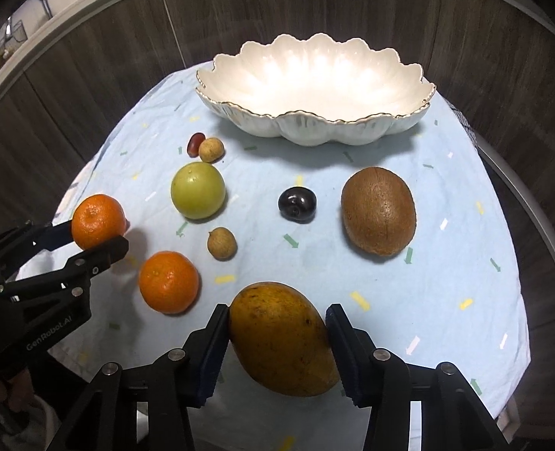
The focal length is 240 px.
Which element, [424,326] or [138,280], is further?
[138,280]

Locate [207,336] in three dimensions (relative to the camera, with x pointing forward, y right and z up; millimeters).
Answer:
(80, -27, -42)

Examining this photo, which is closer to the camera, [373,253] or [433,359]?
[433,359]

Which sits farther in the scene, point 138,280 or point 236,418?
point 138,280

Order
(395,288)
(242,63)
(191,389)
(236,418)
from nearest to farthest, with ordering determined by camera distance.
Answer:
(191,389) < (236,418) < (395,288) < (242,63)

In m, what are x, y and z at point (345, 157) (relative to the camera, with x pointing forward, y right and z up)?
(0.224, 0.067, 0.069)

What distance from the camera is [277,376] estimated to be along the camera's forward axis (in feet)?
0.283

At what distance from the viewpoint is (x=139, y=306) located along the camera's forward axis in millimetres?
159

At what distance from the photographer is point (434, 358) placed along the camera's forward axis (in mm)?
116

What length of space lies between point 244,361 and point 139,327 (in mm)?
112

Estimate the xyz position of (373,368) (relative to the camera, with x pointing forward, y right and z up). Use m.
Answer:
(0.063, 0.032, -0.046)

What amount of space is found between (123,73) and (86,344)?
603 mm

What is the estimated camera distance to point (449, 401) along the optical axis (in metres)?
0.040

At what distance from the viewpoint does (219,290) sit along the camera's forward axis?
16.4 cm

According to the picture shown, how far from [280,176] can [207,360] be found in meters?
0.177

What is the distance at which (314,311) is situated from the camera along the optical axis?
10.5 centimetres

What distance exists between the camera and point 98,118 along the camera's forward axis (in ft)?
1.495

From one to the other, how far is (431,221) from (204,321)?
7.96 inches

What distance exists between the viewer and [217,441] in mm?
102

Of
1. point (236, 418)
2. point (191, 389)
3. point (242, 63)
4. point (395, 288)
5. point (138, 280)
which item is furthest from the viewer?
point (242, 63)

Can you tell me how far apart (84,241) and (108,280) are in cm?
6.4

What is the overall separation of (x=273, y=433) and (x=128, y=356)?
12.3 cm

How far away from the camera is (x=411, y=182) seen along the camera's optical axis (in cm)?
19.9
